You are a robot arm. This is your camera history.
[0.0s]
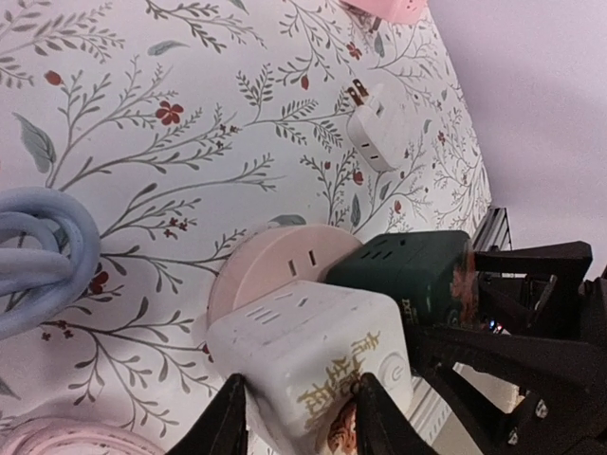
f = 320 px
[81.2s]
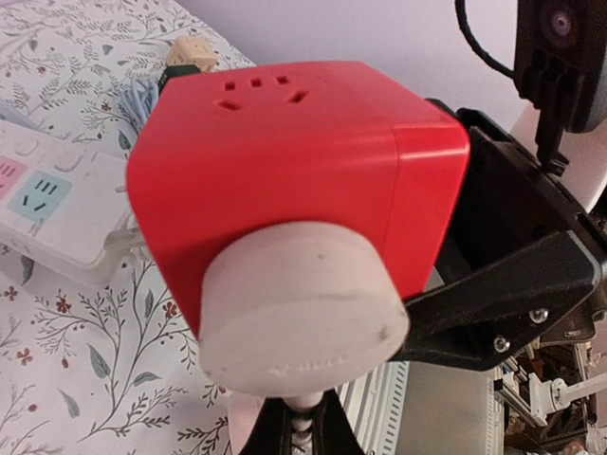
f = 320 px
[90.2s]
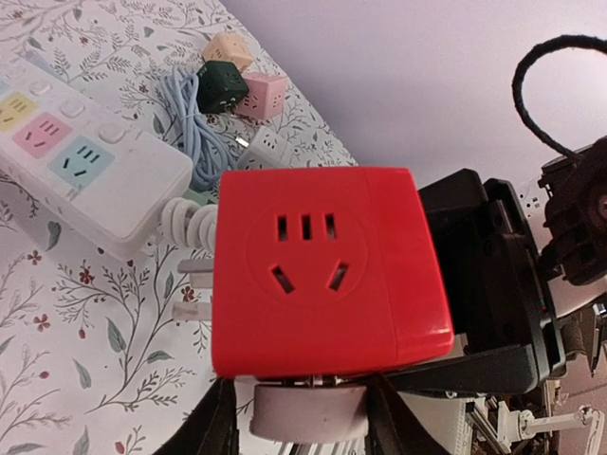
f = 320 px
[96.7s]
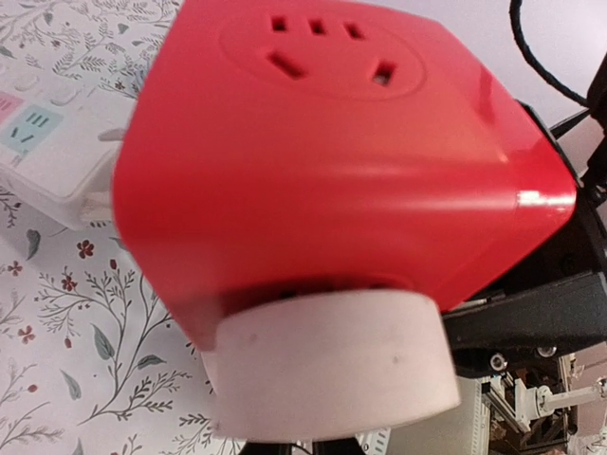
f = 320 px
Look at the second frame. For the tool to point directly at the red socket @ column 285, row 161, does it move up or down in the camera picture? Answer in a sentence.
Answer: For the jaws to point directly at the red socket @ column 285, row 161, the camera frame direction is up.
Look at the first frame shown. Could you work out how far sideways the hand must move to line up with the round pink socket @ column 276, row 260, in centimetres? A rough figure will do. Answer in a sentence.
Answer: The sideways correction needed to align the end effector with the round pink socket @ column 276, row 260 is 1 cm left.
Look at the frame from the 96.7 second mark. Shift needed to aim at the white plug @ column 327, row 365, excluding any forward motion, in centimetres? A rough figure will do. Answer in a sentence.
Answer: In the wrist camera view, aligning the jaws with the white plug @ column 327, row 365 takes a move of 0 cm right and 6 cm up.
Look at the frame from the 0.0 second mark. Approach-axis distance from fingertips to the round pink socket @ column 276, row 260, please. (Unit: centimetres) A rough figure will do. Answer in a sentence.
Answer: Along where the gripper points, the separation between its tips and the round pink socket @ column 276, row 260 is 6 cm.
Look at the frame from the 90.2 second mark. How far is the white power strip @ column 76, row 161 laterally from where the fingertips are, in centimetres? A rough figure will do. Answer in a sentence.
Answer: Taken left-right from the claw, the white power strip @ column 76, row 161 is located 14 cm left.
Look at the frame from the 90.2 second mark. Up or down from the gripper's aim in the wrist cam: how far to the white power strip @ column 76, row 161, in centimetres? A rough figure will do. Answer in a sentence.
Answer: The TCP, moving up or down in the tool frame to center on the white power strip @ column 76, row 161, needs to go 5 cm up.
